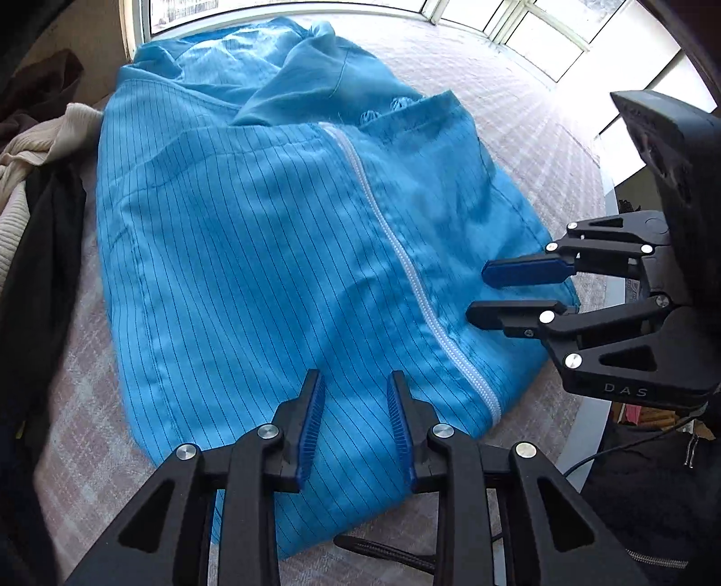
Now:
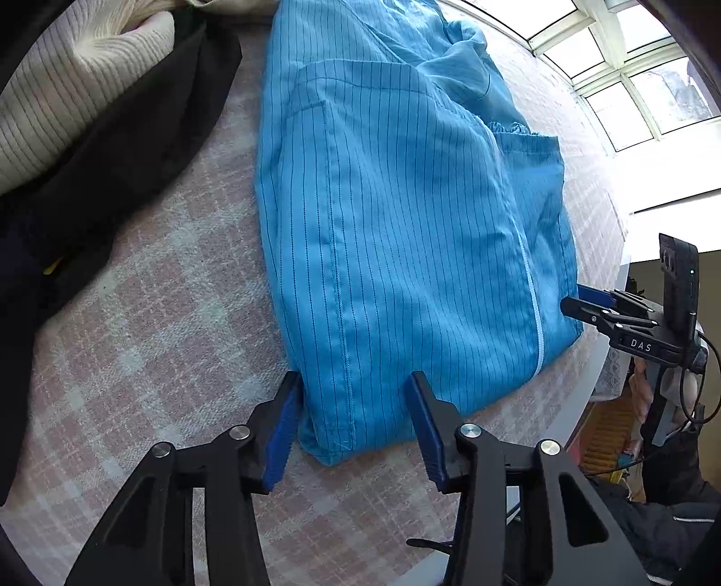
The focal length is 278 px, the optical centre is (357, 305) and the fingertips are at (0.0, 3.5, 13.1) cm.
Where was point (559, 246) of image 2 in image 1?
[513, 214]
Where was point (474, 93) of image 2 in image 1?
[320, 94]
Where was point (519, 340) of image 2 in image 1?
[435, 393]
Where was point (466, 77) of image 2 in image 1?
[306, 82]
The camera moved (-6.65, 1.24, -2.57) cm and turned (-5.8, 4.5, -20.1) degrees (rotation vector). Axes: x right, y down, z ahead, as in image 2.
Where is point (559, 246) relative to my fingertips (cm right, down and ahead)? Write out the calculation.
In image 1: (513, 214)
Lens distortion: too large to triangulate
Depth by eye: about 17.9 cm
Right of the camera: about 16.4 cm
Down from the camera: about -4.8 cm
Offset = (right, down, depth) - fingertips = (16.4, -4.8, 17.9) - (0.0, 3.5, 13.1) = (16.4, -8.3, 4.8) cm
Between the fingers? no
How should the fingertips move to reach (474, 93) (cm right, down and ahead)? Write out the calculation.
In image 1: (320, 94)
Lens distortion: too large to triangulate
Depth by eye: about 14.0 cm
Right of the camera: about 8.2 cm
Down from the camera: about -14.8 cm
Offset = (right, down, depth) - fingertips = (8.2, -14.8, 14.0) - (0.0, 3.5, 13.1) = (8.2, -18.3, 0.9) cm
Between the fingers? no
